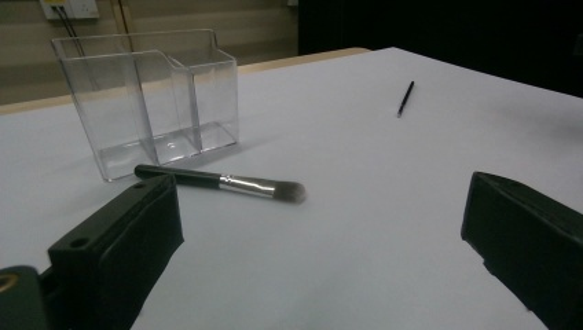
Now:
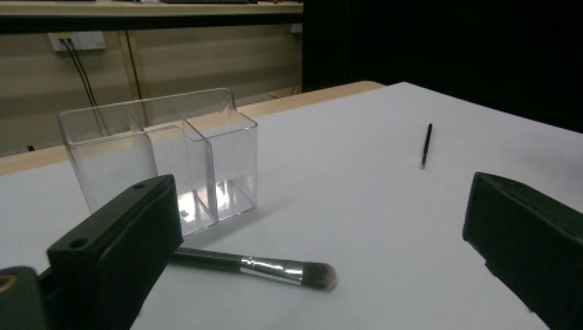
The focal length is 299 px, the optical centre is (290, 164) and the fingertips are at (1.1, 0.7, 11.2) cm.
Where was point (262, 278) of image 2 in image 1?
[239, 193]
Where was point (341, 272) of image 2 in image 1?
[311, 190]
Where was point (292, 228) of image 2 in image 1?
[269, 159]
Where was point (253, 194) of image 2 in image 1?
[235, 132]
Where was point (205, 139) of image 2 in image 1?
[188, 69]
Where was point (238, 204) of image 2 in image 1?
[221, 139]
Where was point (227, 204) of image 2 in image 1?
[211, 139]
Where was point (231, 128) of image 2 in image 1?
[212, 63]
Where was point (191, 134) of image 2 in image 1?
[175, 64]
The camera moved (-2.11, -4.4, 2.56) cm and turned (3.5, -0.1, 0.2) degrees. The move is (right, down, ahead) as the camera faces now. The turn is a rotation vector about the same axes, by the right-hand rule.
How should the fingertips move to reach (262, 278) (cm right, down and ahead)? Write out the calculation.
Same point in image 1: (239, 193)
Lens distortion: small
With the camera's turn undone = (239, 193) rotated by (-3.5, 0.1, -0.2) degrees = (239, 212)
Disparity in y = 212 − 278 = -66 px
Pixels from centre = 212 − 164 = 48 px
Depth = (focal length × move down − pixels from centre × move ahead) / disparity = (299 × (-4.4) − 48 × 2.56) / (-66) = (-1315.6 − 122.88) / (-66) = -1438.48 / (-66) = 21.8 cm
Right of the camera = (x − centre x) × depth / focal length = (262 − 290) × 21.8 / 299 = -2.0 cm
Down from the camera = (y − centre y) × depth / focal length = (278 − 164) × 21.8 / 299 = 8.3 cm
Offset = (right, down, depth) − fingertips = (-2.0, 8.3, 21.8) − (1.1, 0.7, 11.2) = (-3.1, 7.6, 10.6) cm
Between the fingers? no
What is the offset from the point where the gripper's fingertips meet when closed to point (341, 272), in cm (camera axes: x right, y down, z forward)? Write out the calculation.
Same point in image 1: (311, 190)
Lens distortion: small
With the camera's turn undone = (311, 190) rotated by (-3.5, 0.1, -0.2) degrees = (312, 208)
Disparity in y = 208 − 272 = -64 px
Pixels from centre = 208 − 164 = 44 px
Depth = (focal length × move down − pixels from centre × move ahead) / disparity = (299 × (-4.4) − 44 × 2.56) / (-64) = (-1315.6 − 112.64) / (-64) = -1428.24 / (-64) = 22.3 cm
Right of the camera = (x − centre x) × depth / focal length = (341 − 290) × 22.3 / 299 = 3.8 cm
Down from the camera = (y − centre y) × depth / focal length = (272 − 164) × 22.3 / 299 = 8.1 cm
Offset = (right, down, depth) − fingertips = (3.8, 8.1, 22.3) − (1.1, 0.7, 11.2) = (2.7, 7.4, 11.1) cm
Between the fingers? no
